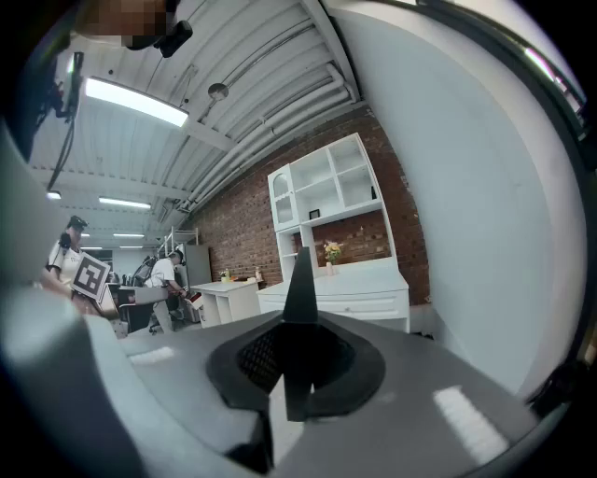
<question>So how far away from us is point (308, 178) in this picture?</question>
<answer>1.4 meters.</answer>
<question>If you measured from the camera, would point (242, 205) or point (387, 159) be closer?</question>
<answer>Point (387, 159).</answer>
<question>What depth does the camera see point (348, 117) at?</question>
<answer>1.3 meters.</answer>
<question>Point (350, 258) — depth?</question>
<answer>1.3 meters.</answer>
